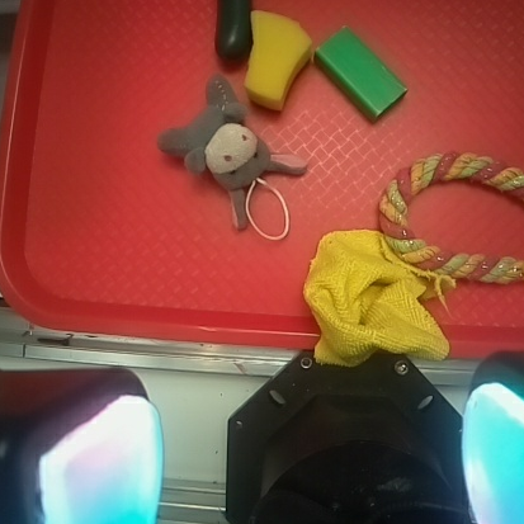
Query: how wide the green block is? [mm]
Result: 32 mm
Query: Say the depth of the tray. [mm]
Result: 283 mm
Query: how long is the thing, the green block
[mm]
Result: 62 mm
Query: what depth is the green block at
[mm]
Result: 271 mm
